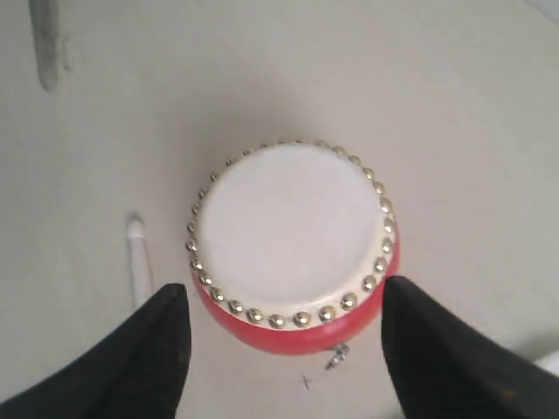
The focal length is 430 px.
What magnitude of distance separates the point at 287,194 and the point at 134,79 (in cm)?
28.3

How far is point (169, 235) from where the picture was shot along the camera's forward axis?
36.9 centimetres

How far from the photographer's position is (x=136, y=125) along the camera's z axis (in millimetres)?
430

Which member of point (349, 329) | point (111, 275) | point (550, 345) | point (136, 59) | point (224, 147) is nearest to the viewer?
point (349, 329)

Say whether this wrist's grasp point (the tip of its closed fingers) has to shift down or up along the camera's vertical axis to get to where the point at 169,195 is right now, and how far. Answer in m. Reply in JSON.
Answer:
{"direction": "up", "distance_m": 0.031}

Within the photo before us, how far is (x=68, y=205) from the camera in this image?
1.288 feet

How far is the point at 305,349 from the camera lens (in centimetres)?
25.8

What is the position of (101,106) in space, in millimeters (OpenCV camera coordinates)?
(-181, -89, 445)

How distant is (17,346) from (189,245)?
19.4cm

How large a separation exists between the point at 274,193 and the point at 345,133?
168 mm

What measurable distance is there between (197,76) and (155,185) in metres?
0.133

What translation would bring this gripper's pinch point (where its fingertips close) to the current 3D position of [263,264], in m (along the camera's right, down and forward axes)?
(-0.010, 0.006, 0.119)

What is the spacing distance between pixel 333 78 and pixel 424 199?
0.156 meters

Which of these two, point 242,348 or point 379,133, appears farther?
point 379,133

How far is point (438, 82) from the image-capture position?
0.419 metres

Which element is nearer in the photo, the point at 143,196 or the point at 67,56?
the point at 143,196

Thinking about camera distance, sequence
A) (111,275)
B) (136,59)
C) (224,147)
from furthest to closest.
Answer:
1. (136,59)
2. (224,147)
3. (111,275)

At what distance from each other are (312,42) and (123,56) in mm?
207

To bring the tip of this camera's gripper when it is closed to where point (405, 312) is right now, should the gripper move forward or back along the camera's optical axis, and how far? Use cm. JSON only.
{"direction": "back", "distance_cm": 2.1}

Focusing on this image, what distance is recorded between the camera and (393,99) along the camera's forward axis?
0.414 meters

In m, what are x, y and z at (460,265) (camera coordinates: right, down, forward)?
(0.142, 0.057, 0.337)

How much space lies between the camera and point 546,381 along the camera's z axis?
69 mm

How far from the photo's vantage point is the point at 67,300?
1.151 feet

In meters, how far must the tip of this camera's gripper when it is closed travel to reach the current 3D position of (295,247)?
0.121

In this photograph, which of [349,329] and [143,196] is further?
[143,196]

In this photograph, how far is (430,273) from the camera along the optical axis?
33.5cm

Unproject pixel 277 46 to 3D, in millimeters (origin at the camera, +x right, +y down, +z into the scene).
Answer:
(-1, -156, 463)
